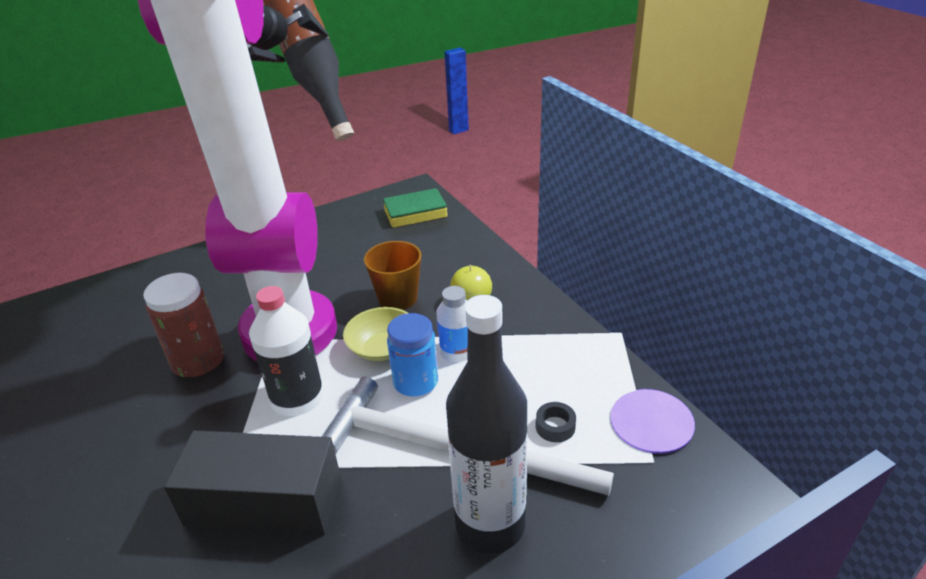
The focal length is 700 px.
the sponge at 414,208 depth (from camera)	1.233 meters.
the coaster at 652,421 depth (from camera)	0.847 meters.
the jar at 184,324 depth (from camera)	0.892 meters.
the hammer at 439,441 depth (from camera)	0.816 meters.
